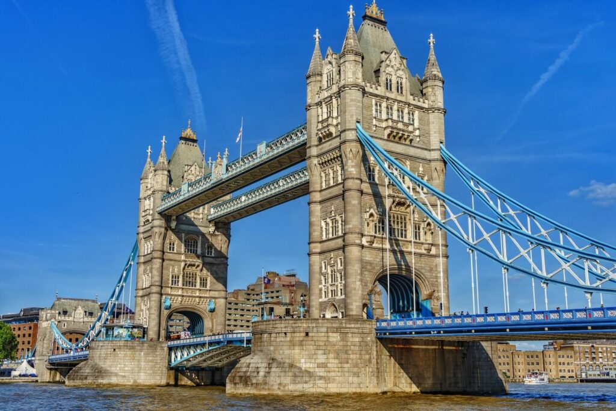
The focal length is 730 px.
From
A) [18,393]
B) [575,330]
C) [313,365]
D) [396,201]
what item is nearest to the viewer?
[575,330]

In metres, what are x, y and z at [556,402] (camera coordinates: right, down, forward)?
(16.69, 13.24, 49.31)

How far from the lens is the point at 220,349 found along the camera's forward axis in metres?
71.9

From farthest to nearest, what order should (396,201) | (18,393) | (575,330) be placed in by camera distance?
(18,393) → (396,201) → (575,330)

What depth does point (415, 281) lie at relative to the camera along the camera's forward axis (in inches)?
2365

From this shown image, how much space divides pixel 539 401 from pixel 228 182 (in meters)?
40.1

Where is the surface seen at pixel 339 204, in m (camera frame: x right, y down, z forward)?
(2.56, -0.05, 59.59)

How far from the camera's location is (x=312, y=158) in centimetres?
6253

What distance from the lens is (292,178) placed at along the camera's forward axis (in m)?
70.1

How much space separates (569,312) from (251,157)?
131 feet

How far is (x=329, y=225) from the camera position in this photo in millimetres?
60500

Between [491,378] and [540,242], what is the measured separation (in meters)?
17.6

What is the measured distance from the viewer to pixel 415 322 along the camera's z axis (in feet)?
162

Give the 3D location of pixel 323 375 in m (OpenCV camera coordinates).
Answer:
(1.05, 11.65, 50.28)

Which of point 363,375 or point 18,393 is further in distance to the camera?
point 18,393

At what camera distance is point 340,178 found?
197 feet

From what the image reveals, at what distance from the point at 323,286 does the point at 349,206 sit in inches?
285

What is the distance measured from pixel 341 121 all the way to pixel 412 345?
18.6m

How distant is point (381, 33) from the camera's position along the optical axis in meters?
66.1

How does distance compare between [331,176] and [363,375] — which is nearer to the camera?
[363,375]

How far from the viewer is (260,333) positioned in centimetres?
5416

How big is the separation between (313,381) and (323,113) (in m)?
23.2

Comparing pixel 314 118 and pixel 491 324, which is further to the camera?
pixel 314 118
